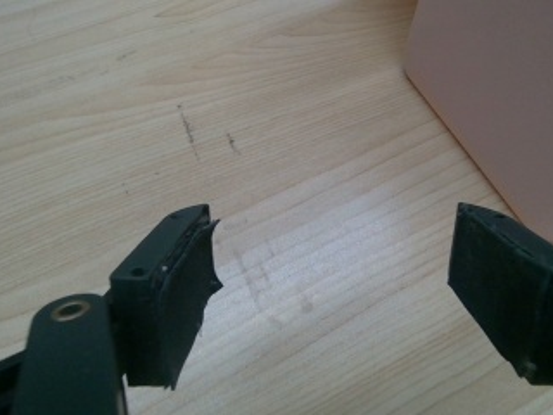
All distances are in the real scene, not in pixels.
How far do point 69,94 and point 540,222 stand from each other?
0.275 metres

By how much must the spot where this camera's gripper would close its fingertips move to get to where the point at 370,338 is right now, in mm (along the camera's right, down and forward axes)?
(29, 53, 59)

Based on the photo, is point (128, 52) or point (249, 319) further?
point (128, 52)

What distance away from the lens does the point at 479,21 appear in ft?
0.504

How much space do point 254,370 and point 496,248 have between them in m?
0.125

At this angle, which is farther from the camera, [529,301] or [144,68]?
[144,68]

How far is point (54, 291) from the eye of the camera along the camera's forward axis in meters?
0.189

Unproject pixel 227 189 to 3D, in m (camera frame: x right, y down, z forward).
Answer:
(-0.026, -0.010, 0.206)

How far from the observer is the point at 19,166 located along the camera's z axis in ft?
0.716

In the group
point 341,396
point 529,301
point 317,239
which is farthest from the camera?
point 317,239

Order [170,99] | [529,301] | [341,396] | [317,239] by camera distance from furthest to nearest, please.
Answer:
[170,99] > [317,239] > [341,396] > [529,301]

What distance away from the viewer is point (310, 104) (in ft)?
0.740

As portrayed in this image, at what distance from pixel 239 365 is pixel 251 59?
0.181 metres

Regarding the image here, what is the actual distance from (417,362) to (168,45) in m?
0.237

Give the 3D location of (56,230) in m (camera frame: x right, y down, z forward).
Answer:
(-0.116, 0.012, 0.202)

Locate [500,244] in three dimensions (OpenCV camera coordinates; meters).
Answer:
(0.049, 0.008, 0.079)

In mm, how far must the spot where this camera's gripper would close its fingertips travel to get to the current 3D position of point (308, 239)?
80

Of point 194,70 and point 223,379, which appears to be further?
point 194,70

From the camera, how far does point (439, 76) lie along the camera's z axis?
0.647ft

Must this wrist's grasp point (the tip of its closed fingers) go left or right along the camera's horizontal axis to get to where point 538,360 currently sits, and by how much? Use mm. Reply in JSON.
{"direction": "right", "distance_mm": 35}

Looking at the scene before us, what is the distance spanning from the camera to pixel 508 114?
0.540 ft

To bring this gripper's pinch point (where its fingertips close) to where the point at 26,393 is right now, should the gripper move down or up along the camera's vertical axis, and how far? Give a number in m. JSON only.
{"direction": "down", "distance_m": 0.017}

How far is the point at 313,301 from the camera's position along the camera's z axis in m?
0.180

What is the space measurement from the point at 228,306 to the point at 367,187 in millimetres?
95

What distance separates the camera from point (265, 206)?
0.201 metres

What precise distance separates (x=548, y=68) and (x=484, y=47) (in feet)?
0.104

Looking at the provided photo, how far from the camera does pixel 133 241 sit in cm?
19.7
